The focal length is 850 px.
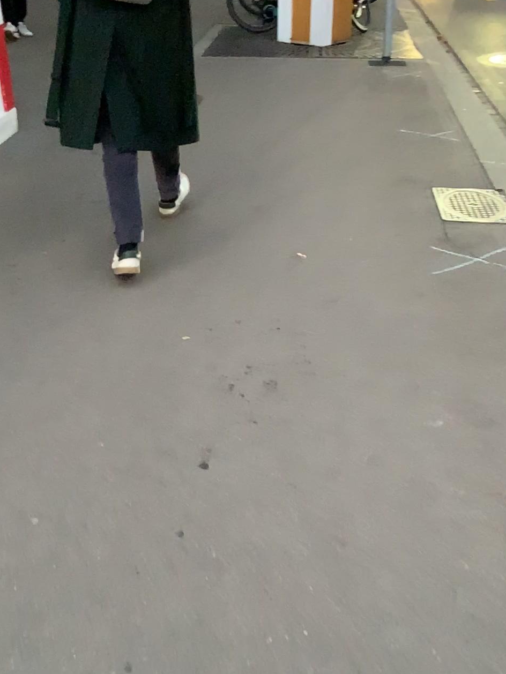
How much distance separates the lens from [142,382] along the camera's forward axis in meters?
2.71

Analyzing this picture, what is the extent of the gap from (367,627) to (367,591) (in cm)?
11

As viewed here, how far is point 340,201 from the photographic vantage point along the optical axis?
4.38 metres

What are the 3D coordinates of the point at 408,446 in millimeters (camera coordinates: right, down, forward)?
(437, 310, 2392)

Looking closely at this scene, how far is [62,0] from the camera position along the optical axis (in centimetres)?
321

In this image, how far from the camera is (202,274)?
3510 mm

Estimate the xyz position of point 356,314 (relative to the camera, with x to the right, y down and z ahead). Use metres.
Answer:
(0.38, -0.08, 3.17)

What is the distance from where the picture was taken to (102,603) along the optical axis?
72.1 inches

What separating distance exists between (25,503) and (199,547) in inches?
18.6

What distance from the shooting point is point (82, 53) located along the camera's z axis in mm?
3203

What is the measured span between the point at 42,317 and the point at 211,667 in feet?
5.80

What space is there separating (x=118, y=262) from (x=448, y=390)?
139 centimetres

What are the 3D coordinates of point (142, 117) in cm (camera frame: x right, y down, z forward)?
(-43, -85, 334)

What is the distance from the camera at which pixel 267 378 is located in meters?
2.73

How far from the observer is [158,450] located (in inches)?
93.1

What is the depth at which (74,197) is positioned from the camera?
173 inches

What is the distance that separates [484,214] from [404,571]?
8.78 ft
